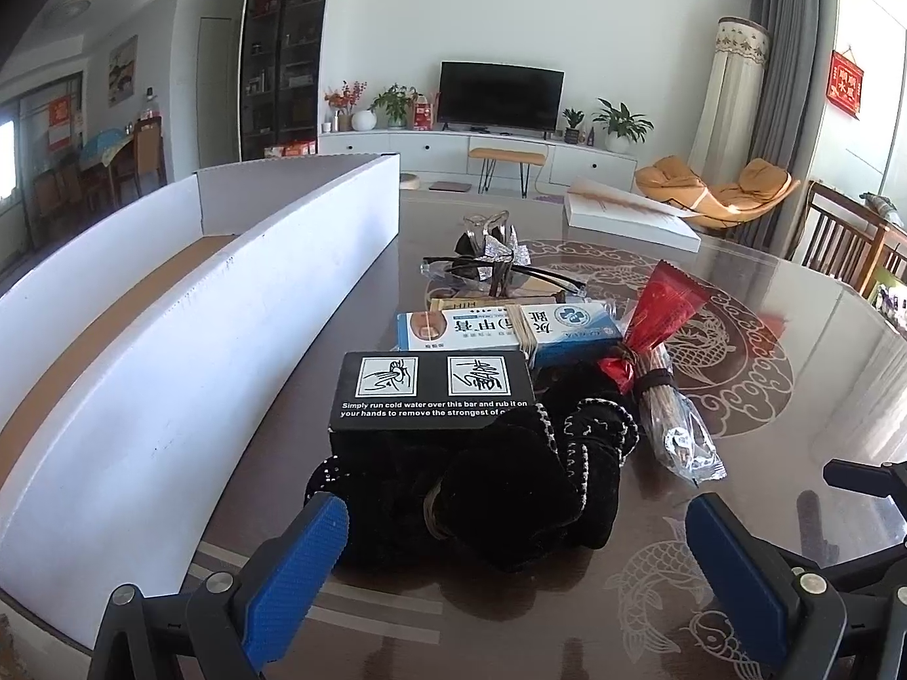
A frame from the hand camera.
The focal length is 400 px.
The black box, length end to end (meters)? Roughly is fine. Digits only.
0.10
